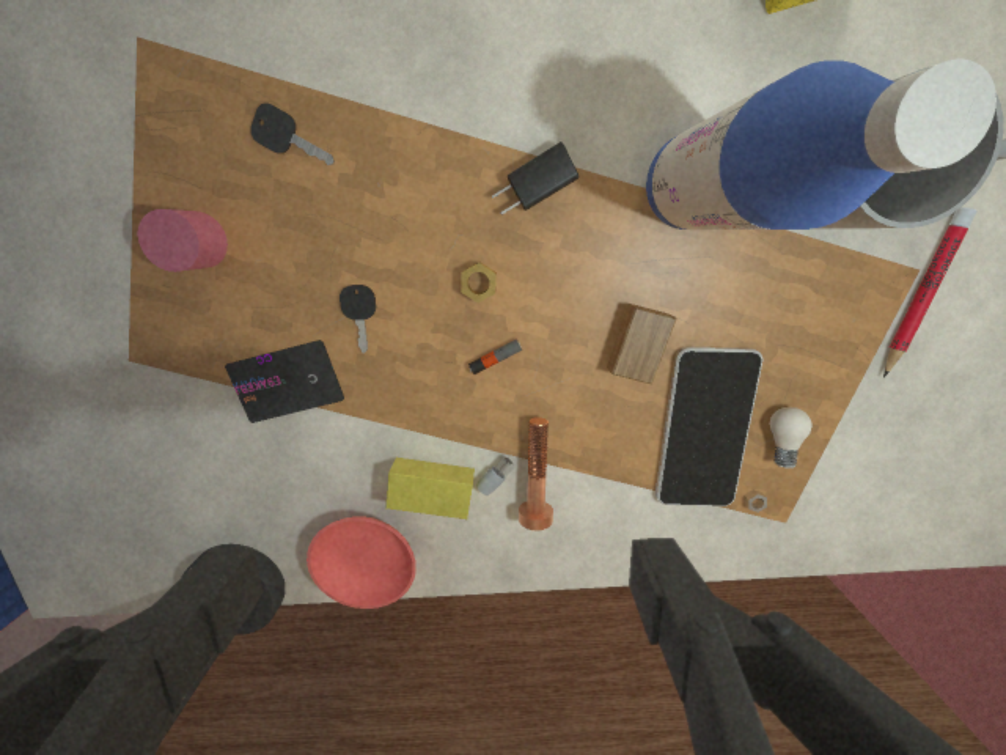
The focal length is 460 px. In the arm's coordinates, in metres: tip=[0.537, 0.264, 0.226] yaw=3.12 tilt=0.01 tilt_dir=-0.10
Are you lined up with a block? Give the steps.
Block: pixel (640, 343)
Spot straight below the gripper: (484, 347)
Gap right in the image ≈ 0.120 m
Gap up in the image ≈ 0.007 m
Image right, in the arm's axes = (cos(yaw), sin(yaw)) = (cos(3.12), sin(3.12)) = (-1.000, 0.022)
Image up, in the arm's axes = (-sin(yaw), cos(yaw)) = (-0.022, -1.000)
Move = gap right × image right + gap up × image up = 0.120 × (-1.000, 0.022) + 0.007 × (-0.022, -1.000) = (-0.120, -0.004) m
Goal = tip + move = (0.537, 0.264) + (-0.120, -0.004) = (0.417, 0.260) m
Distance to move = √((-0.120)² + (-0.004)²) = 0.120 m
Lined up (within 0.02 m)? 0.120 ≥ 0.02, so no
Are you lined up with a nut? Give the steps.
Nut: pixel (470, 291)
Spot straight below the gripper: (484, 347)
Gap right in the image ≈ -0.008 m
Gap up in the image ≈ 0.047 m
Image right, in the arm's axes = (cos(yaw), sin(yaw)) = (cos(3.12), sin(3.12)) = (-1.000, 0.022)
Image up, in the arm's axes = (-sin(yaw), cos(yaw)) = (-0.022, -1.000)
Move = gap right × image right + gap up × image up = -0.008 × (-1.000, 0.022) + 0.047 × (-0.022, -1.000) = (0.007, -0.047) m
Goal = tip + move = (0.537, 0.264) + (0.007, -0.047) = (0.544, 0.217) m
Distance to move = √(0.007² + (-0.047)²) = 0.048 m
Lined up (within 0.02 m)? 0.048 ≥ 0.02, so no
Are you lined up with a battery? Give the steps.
Battery: pixel (495, 356)
Spot straight below the gripper: (484, 347)
Gap right in the image ≈ 0.009 m
Gap up in the image ≈ -0.005 m
Image right, in the arm's axes = (cos(yaw), sin(yaw)) = (cos(3.12), sin(3.12)) = (-1.000, 0.022)
Image up, in the arm's axes = (-sin(yaw), cos(yaw)) = (-0.022, -1.000)
Move = gap right × image right + gap up × image up = 0.009 × (-1.000, 0.022) + (-0.005) × (-0.022, -1.000) = (-0.009, 0.005) m
Goal = tip + move = (0.537, 0.264) + (-0.009, 0.005) = (0.528, 0.269) m
Distance to move = √((-0.009)² + 0.005²) = 0.010 m
Lined up (within 0.02 m)? 0.010 < 0.02, so yes
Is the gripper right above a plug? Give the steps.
Plug: pixel (495, 475)
Spot straight below the gripper: (484, 347)
Gap right in the image ≈ 0.007 m
Gap up in the image ≈ -0.110 m
Image right, in the arm's axes = (cos(yaw), sin(yaw)) = (cos(3.12), sin(3.12)) = (-1.000, 0.022)
Image up, in the arm's axes = (-sin(yaw), cos(yaw)) = (-0.022, -1.000)
Move = gap right × image right + gap up × image up = 0.007 × (-1.000, 0.022) + (-0.110) × (-0.022, -1.000) = (-0.005, 0.110) m
Goal = tip + move = (0.537, 0.264) + (-0.005, 0.110) = (0.532, 0.374) m
Distance to move = √((-0.005)² + 0.110²) = 0.110 m
Lined up (within 0.02 m)? 0.110 ≥ 0.02, so no
